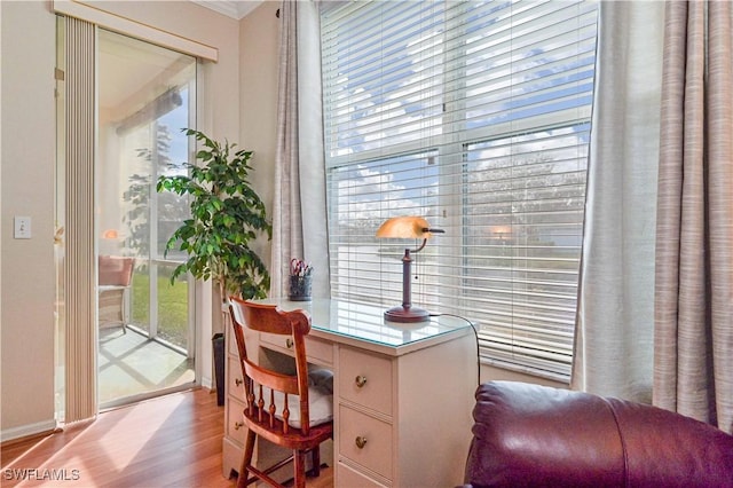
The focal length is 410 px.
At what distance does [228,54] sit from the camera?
3.02 metres

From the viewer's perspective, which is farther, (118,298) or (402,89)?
(118,298)

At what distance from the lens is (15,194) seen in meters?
2.17

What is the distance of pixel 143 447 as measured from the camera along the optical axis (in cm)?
210

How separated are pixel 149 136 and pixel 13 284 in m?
1.19

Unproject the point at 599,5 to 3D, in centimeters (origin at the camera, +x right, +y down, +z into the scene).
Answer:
(74, -76, 129)

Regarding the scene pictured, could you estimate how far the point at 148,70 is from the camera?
9.02 ft

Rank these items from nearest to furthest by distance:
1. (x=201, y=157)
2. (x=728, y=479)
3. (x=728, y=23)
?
(x=728, y=479), (x=728, y=23), (x=201, y=157)

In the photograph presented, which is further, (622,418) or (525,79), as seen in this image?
(525,79)

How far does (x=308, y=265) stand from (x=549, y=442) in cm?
146

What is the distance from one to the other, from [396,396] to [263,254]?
6.20 ft

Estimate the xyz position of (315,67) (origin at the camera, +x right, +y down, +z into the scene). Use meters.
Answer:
(-0.29, -1.02, 2.35)

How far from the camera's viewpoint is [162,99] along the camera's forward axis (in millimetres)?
2822

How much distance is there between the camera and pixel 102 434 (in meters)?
2.23

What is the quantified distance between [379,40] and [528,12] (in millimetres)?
800

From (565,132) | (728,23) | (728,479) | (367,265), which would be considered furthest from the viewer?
(367,265)

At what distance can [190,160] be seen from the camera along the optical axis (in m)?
2.92

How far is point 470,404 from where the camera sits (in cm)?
152

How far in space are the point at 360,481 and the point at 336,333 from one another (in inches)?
18.5

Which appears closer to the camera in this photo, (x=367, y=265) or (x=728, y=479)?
(x=728, y=479)

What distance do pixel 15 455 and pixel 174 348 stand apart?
999mm

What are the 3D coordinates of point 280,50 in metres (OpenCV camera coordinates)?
(-0.53, -1.18, 2.48)

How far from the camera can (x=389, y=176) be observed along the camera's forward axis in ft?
6.86
